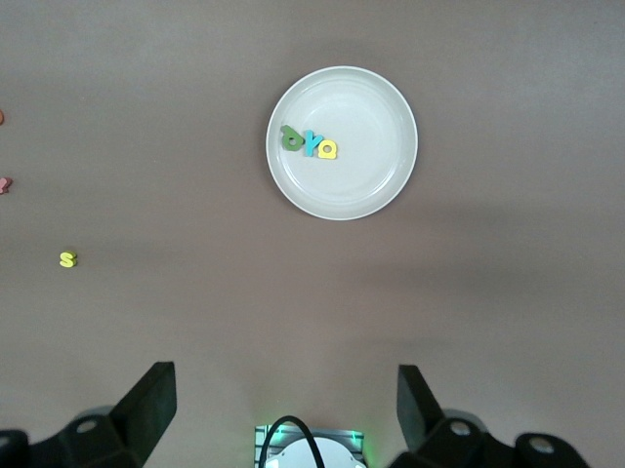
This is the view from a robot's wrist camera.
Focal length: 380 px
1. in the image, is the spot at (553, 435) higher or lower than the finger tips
Lower.
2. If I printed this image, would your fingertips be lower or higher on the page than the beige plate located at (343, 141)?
Lower.
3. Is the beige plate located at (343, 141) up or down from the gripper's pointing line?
Up.
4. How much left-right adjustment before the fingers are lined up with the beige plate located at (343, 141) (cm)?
5 cm right.
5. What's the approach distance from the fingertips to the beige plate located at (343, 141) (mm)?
366 mm.
